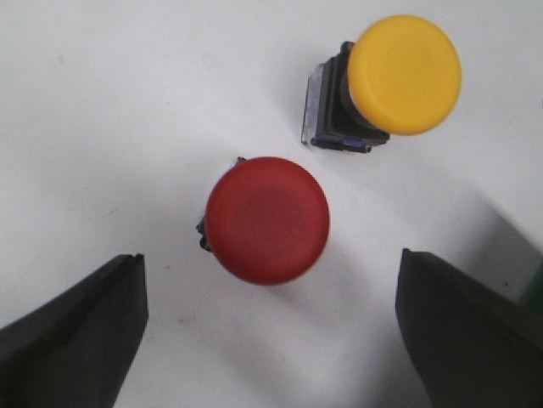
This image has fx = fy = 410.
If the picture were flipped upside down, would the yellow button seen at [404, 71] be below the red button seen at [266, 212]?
yes
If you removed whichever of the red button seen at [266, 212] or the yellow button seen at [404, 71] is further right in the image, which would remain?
the red button
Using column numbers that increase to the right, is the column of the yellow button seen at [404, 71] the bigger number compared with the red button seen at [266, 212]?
yes
